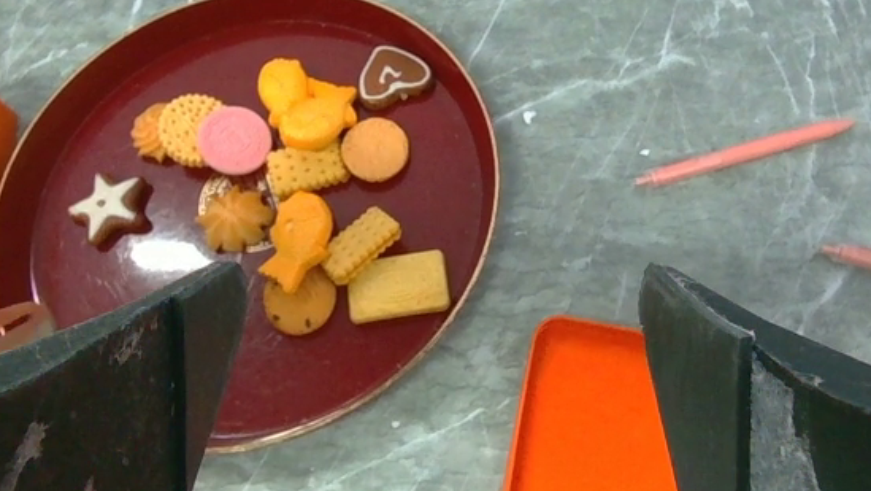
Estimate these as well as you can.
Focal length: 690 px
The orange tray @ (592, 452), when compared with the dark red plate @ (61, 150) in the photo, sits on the right.
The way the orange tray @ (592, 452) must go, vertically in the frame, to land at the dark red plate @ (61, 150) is up.
